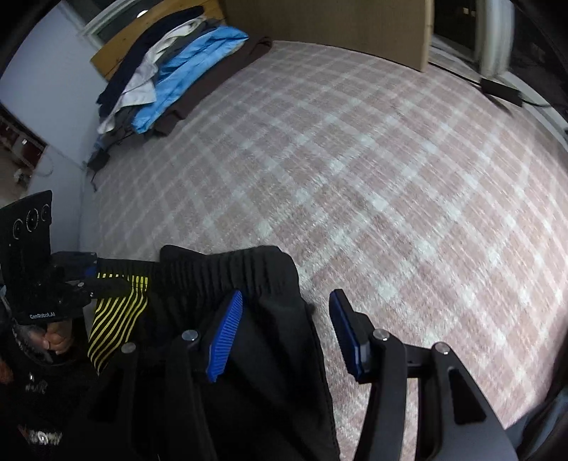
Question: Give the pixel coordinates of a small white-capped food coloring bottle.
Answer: not in the image

Question: the depth at the checked bedspread at [373, 177]? Write numbers in words.
Answer: sixteen centimetres

